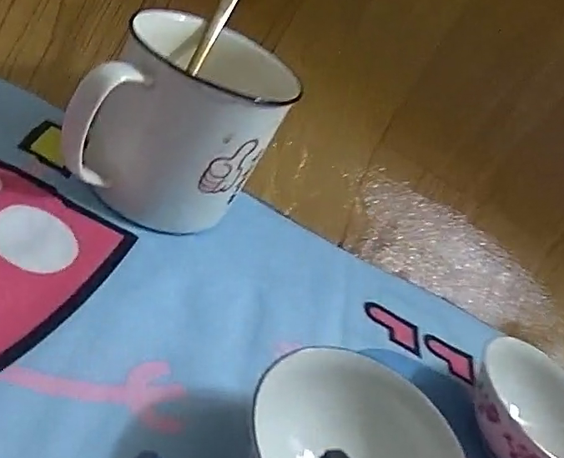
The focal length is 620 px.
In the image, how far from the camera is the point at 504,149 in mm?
406

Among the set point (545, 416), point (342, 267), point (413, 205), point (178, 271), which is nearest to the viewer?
point (178, 271)

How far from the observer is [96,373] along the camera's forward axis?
21.9 centimetres

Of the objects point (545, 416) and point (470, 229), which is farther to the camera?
point (470, 229)

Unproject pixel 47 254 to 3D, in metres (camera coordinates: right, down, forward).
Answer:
(-0.100, 0.009, 0.254)

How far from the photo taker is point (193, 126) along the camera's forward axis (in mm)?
270

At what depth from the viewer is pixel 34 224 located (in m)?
0.26

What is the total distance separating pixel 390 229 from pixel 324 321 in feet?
0.37

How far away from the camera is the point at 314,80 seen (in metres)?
0.40

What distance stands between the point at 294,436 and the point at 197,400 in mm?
42

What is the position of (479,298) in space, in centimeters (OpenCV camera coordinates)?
(13.8, 4.6, 41.8)

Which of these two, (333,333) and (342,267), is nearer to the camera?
(333,333)

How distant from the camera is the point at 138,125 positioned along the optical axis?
27.5 centimetres

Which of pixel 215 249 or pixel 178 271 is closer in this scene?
pixel 178 271

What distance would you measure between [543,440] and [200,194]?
0.739 ft

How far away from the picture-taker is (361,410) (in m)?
0.23

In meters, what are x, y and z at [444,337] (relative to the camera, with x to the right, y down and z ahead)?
(0.098, 0.063, 0.362)

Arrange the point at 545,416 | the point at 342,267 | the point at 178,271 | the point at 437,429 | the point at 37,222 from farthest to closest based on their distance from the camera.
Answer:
the point at 342,267 → the point at 545,416 → the point at 178,271 → the point at 37,222 → the point at 437,429

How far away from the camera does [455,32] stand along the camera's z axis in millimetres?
370

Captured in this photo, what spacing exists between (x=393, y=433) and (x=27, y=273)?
0.16 m

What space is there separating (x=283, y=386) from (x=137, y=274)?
0.09 metres

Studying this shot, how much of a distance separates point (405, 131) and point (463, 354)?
0.15 metres

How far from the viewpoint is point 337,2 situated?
0.37m
